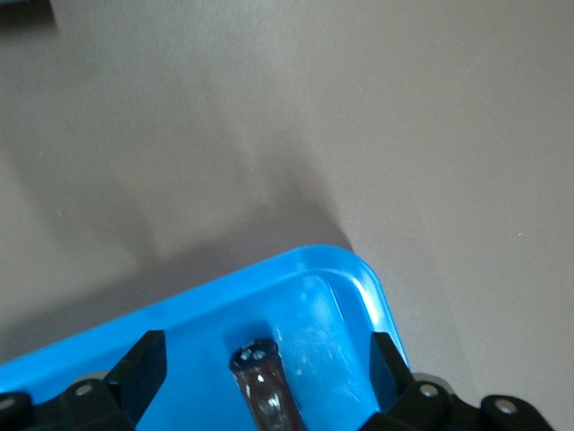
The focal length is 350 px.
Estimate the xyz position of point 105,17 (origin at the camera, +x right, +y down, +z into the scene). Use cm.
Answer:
(-9.6, -10.5, 17.9)

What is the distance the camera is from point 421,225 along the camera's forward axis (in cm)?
21.1

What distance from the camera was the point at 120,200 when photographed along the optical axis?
19.5cm

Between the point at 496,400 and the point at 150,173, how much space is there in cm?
18.4

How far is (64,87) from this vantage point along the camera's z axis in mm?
183

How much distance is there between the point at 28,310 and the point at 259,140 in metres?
0.167

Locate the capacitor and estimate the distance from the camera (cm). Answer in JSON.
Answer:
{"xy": [263, 382], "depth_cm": 18.8}

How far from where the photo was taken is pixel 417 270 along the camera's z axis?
0.215 m

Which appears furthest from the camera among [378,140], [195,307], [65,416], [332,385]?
[332,385]

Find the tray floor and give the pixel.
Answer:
[178, 333]

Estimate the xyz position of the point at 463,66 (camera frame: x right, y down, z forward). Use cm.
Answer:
(10.0, -8.8, 19.8)

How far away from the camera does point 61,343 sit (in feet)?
0.568

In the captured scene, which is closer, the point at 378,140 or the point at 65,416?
the point at 65,416

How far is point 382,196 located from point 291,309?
8.7 cm

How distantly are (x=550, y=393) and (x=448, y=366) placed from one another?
0.078 m

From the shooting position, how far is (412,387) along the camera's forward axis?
0.107m

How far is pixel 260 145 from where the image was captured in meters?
0.196

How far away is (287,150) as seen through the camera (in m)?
0.198

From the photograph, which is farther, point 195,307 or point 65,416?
point 195,307
